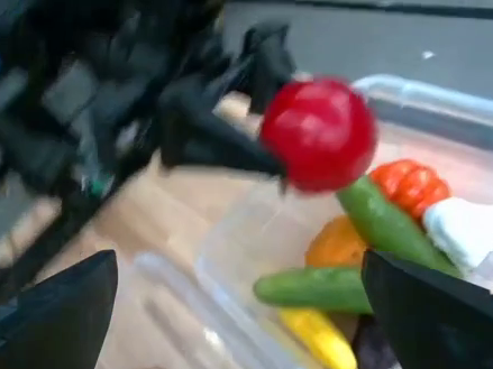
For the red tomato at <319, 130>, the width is 5.3 centimeters.
